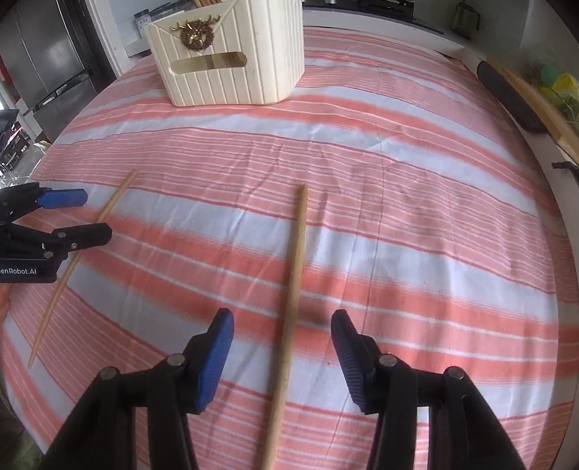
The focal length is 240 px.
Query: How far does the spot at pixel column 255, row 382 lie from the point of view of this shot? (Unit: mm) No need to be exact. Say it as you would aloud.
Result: One hundred twelve millimetres.
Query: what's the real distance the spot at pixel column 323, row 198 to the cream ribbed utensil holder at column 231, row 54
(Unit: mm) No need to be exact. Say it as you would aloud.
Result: One hundred seventy-five millimetres.
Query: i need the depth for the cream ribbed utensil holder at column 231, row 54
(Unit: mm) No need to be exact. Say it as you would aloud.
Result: One hundred eighty-four millimetres.
